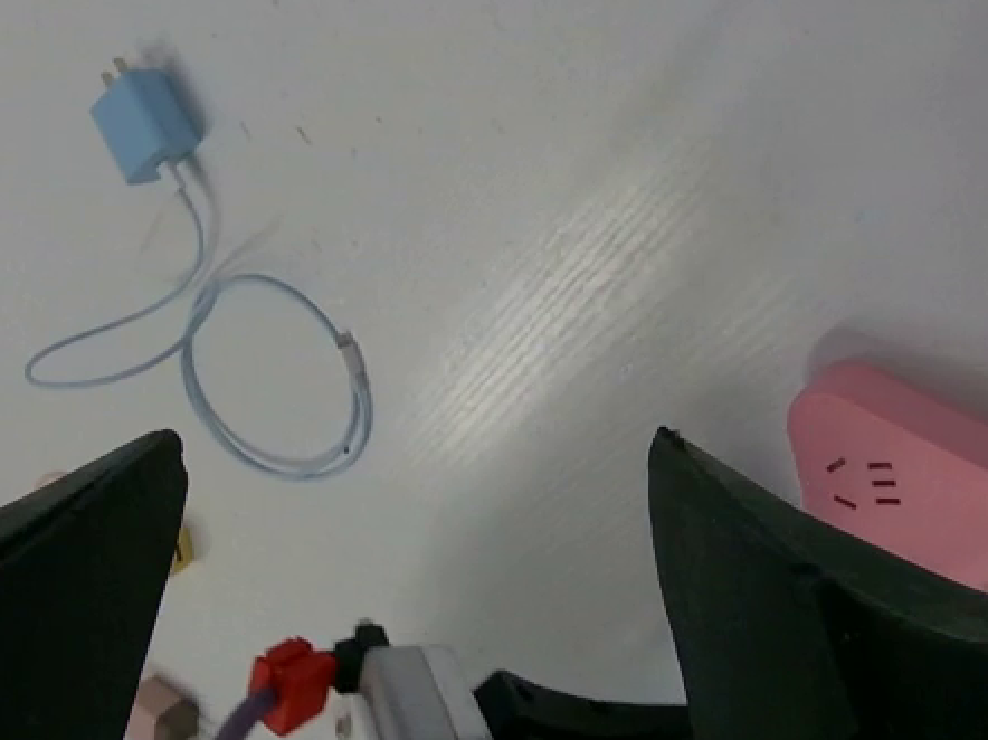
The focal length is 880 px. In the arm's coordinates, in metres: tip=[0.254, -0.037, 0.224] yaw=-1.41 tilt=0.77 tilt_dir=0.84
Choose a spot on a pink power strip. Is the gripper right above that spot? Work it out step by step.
Pink power strip: pixel (908, 472)
Spot straight below the gripper: (739, 241)
Gap right in the picture ≈ 0.069 m
Gap up in the picture ≈ -0.065 m
Picture right, in the arm's axes = (cos(yaw), sin(yaw)) = (cos(-1.41), sin(-1.41)) = (0.160, -0.987)
Picture up, in the arm's axes = (-sin(yaw), cos(yaw)) = (0.987, 0.160)
Move = gap right × picture right + gap up × picture up = 0.069 × (0.160, -0.987) + (-0.065) × (0.987, 0.160) = (-0.053, -0.079) m
New position = tip + move = (0.254, -0.037) + (-0.053, -0.079) = (0.201, -0.116) m
Distance to move = √((-0.053)² + (-0.079)²) = 0.095 m
Lined up (within 0.02 m)? 0.095 ≥ 0.02, so no
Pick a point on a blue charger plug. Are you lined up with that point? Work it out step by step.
Blue charger plug: pixel (139, 115)
Spot straight below the gripper: (739, 241)
Gap right in the picture ≈ -0.281 m
Gap up in the picture ≈ 0.041 m
Picture right, in the arm's axes = (cos(yaw), sin(yaw)) = (cos(-1.41), sin(-1.41)) = (0.160, -0.987)
Picture up, in the arm's axes = (-sin(yaw), cos(yaw)) = (0.987, 0.160)
Move = gap right × picture right + gap up × picture up = -0.281 × (0.160, -0.987) + 0.041 × (0.987, 0.160) = (-0.004, 0.284) m
New position = tip + move = (0.254, -0.037) + (-0.004, 0.284) = (0.250, 0.247) m
Distance to move = √((-0.004)² + 0.284²) = 0.284 m
Lined up (within 0.02 m)? 0.284 ≥ 0.02, so no
